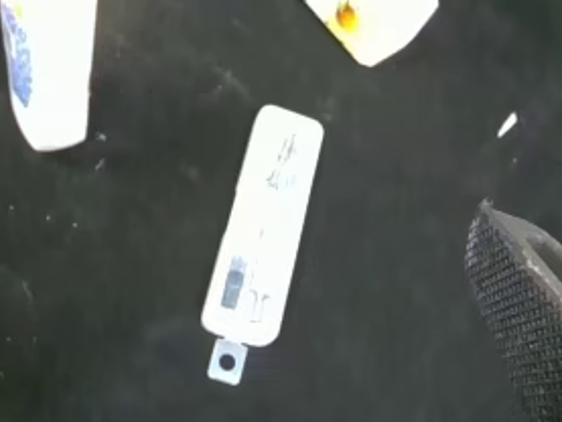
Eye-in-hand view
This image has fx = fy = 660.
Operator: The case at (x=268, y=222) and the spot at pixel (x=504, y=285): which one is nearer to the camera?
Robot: the spot at pixel (x=504, y=285)
